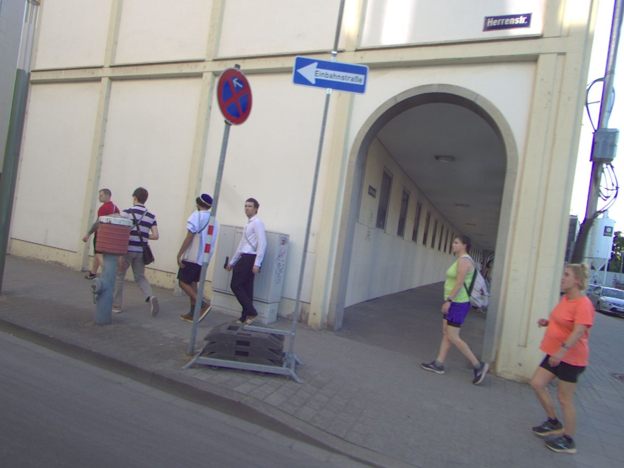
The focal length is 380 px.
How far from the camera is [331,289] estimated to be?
612cm

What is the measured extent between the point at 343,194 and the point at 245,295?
2156mm

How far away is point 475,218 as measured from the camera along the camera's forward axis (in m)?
20.5

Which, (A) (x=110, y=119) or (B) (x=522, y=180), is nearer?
(B) (x=522, y=180)

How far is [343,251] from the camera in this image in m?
6.03

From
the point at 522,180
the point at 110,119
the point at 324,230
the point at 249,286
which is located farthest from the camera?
the point at 110,119

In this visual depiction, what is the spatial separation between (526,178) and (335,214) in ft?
8.79

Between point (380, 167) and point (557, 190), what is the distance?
490 cm

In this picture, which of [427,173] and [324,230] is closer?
[324,230]

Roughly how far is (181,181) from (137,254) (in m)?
2.34

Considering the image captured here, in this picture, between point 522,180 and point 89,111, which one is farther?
point 89,111

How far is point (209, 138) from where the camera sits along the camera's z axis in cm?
725

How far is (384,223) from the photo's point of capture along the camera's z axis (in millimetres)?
10609

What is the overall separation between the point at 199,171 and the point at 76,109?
3.96 metres

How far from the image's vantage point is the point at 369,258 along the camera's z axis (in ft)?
31.3

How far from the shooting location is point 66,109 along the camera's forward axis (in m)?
8.95

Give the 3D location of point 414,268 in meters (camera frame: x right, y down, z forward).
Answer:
(4.19, 1.39, 15.69)

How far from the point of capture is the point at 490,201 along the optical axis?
14793 millimetres

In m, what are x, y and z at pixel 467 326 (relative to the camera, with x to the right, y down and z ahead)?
(1.90, 1.10, 4.69)

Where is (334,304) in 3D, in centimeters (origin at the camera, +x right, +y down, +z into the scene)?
(35, 107, 603)

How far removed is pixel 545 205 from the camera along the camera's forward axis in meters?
4.96

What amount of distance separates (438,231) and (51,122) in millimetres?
17662

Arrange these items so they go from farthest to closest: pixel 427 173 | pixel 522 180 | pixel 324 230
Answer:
pixel 427 173 → pixel 324 230 → pixel 522 180
